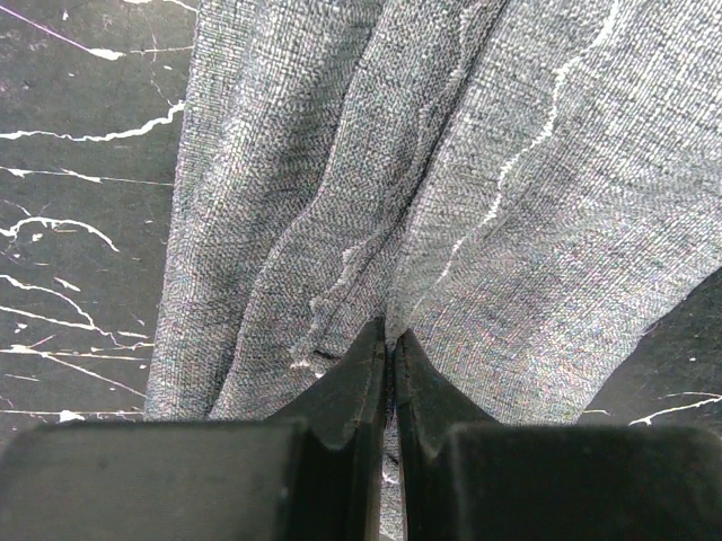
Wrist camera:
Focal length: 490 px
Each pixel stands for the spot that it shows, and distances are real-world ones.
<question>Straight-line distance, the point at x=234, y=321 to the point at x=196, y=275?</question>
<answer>0.019 meters.</answer>
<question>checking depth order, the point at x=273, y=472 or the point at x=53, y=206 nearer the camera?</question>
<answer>The point at x=273, y=472.</answer>
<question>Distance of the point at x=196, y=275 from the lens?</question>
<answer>0.133 meters.</answer>
